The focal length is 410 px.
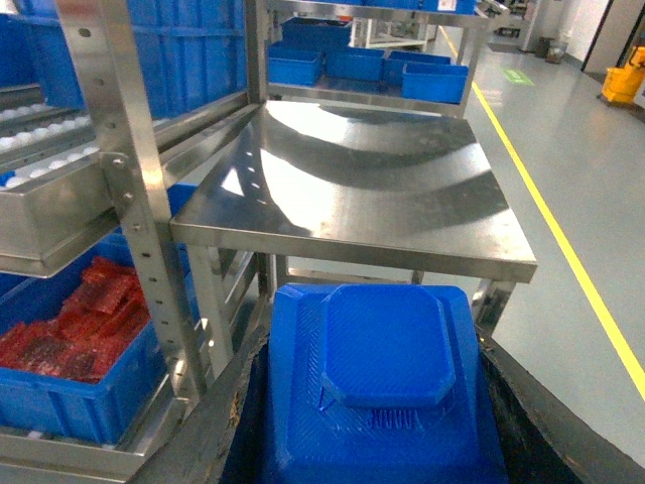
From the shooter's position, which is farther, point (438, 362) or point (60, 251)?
point (60, 251)

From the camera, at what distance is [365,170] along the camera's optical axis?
0.80 metres

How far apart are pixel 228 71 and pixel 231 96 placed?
73 millimetres

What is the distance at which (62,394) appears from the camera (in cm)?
69.9

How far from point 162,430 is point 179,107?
0.66 m

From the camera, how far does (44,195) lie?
0.43 metres

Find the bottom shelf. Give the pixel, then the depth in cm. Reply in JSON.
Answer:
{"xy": [70, 455], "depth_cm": 75.8}

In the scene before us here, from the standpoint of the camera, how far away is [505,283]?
61.7 cm

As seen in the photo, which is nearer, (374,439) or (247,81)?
(374,439)

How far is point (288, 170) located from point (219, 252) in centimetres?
20.5

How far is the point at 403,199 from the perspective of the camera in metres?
0.72

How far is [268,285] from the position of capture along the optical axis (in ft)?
4.94

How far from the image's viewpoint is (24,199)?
40.4cm

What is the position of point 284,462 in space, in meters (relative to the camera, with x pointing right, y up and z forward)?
(-0.008, -0.036, 0.069)

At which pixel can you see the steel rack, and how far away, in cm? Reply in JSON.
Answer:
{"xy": [132, 193], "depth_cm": 53.6}

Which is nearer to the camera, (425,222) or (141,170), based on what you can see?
(141,170)

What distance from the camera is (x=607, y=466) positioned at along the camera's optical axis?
6.1 centimetres

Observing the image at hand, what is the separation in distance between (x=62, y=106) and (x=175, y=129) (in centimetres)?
35.1

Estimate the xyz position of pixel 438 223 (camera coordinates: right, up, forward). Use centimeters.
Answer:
(17.2, 4.6, 65.4)

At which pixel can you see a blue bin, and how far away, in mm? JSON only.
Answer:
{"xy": [70, 399], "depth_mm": 705}
